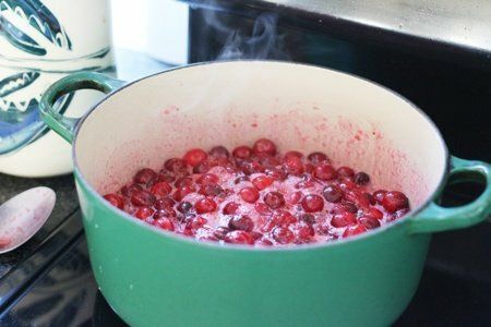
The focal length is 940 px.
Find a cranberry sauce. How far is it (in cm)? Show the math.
Pixel: (259, 197)
Endpoints: (106, 195), (407, 204)
Span in pixels = √((407 − 106)² + (204 − 195)²) = 301 px
Actual span ≈ 20.0 cm
Depth = focal length × actual span / span in pixels = 940 × 20.0 / 301 = 62.5 cm
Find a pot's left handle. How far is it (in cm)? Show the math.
Pixel: (69, 87)
Endpoints: (45, 122), (103, 74)
Span in pixels = √((103 − 45)² + (122 − 74)²) = 75 px
Actual span ≈ 4.6 cm
Depth = focal length × actual span / span in pixels = 940 × 4.6 / 75 = 57.7 cm
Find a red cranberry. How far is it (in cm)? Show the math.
Pixel: (239, 238)
Endpoints: (225, 237), (253, 239)
Span in pixels = √((253 − 225)² + (239 − 237)²) = 28 px
Actual span ≈ 1.7 cm
Depth = focal length × actual span / span in pixels = 940 × 1.7 / 28 = 57.1 cm
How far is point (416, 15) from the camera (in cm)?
63.9
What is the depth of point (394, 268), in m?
0.501
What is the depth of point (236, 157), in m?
0.674
